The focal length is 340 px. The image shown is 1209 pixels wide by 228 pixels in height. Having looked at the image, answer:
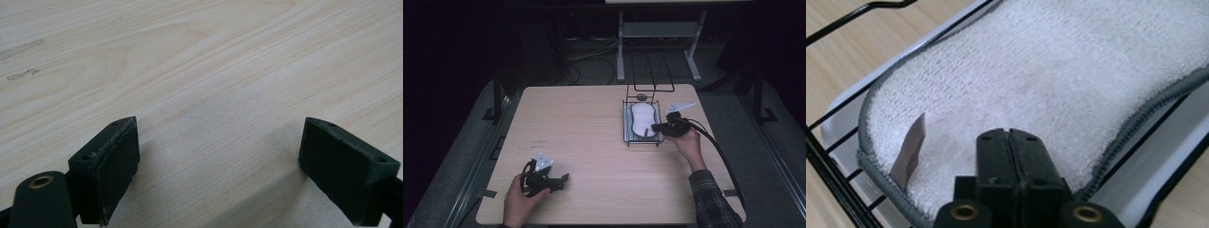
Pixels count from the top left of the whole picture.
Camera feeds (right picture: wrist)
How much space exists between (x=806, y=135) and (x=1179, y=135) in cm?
17.3

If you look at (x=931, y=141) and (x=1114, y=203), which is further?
(x=1114, y=203)

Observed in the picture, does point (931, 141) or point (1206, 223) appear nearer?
point (931, 141)

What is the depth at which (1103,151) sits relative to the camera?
0.369 ft

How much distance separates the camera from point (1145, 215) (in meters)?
0.155

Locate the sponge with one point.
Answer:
(1056,61)

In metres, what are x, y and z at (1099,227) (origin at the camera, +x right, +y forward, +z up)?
(0.017, 0.066, -0.021)

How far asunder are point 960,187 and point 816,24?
0.209 meters

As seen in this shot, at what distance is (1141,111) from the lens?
137 millimetres

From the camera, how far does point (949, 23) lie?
0.743 ft

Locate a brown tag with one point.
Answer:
(909, 151)

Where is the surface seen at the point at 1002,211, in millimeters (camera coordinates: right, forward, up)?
(-1, 76, -22)

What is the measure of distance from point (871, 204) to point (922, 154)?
0.063 m

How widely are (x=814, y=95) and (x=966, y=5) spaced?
0.116 meters

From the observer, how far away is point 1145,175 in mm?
165

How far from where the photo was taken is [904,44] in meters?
0.219

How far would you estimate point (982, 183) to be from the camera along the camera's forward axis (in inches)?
3.00

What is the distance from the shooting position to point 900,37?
22.3 cm

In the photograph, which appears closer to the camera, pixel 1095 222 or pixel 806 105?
pixel 1095 222
